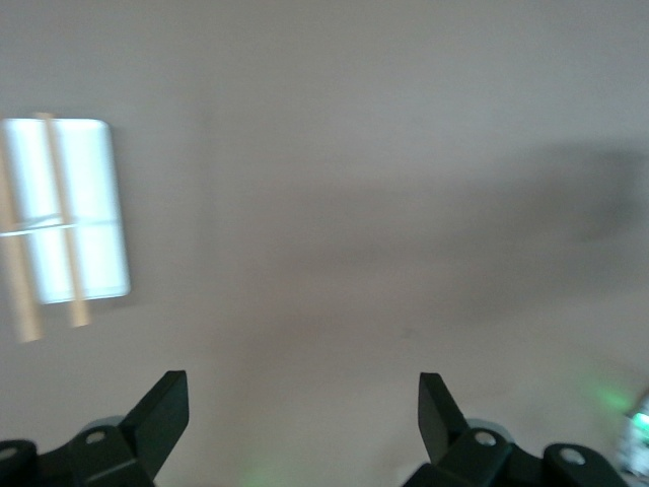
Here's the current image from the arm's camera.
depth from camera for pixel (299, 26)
0.558 m.
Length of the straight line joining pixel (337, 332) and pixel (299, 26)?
0.475 m.
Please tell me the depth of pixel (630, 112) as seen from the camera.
0.746 m.
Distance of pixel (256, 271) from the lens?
0.609 m.
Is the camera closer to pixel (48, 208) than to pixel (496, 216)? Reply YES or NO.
YES.
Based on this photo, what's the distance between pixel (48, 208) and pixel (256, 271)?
0.288 m.
